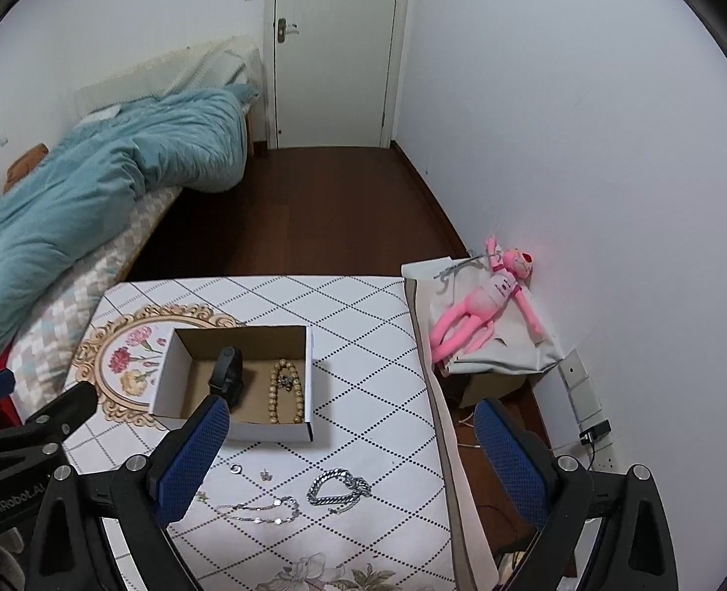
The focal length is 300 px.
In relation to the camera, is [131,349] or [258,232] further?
[258,232]

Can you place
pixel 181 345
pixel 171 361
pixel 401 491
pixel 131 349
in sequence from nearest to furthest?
pixel 401 491 < pixel 171 361 < pixel 181 345 < pixel 131 349

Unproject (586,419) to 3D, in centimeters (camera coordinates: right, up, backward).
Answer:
(53.8, -28.5, -53.7)

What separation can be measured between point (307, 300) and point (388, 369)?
16.5 cm

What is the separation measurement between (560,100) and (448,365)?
0.738 metres

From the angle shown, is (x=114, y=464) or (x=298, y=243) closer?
(x=114, y=464)

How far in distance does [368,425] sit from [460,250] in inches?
41.74

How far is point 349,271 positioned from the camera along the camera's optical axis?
3.840ft

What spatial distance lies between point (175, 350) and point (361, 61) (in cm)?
212.4

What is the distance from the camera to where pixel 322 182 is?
166.5cm

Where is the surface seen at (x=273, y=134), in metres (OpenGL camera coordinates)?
(-0.650, 1.202, -1.949)

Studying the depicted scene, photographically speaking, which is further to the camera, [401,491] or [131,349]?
[131,349]

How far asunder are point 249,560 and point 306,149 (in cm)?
230.3

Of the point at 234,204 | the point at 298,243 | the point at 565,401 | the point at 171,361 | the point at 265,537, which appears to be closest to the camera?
the point at 265,537

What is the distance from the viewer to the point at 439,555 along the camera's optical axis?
229 millimetres

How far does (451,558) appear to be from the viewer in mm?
231

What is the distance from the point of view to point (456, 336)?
0.716m

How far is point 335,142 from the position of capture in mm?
2084

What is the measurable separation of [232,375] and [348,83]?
211.2cm

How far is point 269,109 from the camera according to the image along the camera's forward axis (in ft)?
5.876

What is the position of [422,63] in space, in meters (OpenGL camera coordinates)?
(0.350, 1.325, -1.336)

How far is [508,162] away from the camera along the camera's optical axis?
2.724 ft

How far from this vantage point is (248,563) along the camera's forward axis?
205 mm
